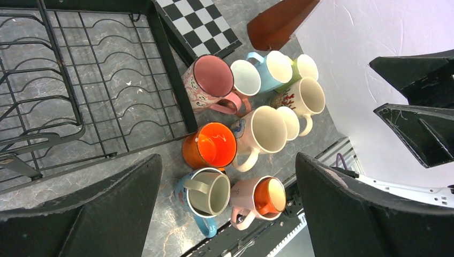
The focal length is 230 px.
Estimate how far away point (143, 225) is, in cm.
11.7
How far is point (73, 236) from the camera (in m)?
0.065
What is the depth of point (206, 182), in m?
0.360
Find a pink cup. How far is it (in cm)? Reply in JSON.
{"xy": [209, 75], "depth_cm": 42.5}
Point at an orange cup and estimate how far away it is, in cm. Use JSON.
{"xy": [209, 145], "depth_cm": 48.2}
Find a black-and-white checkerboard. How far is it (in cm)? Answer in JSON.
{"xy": [194, 15], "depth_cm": 54.0}
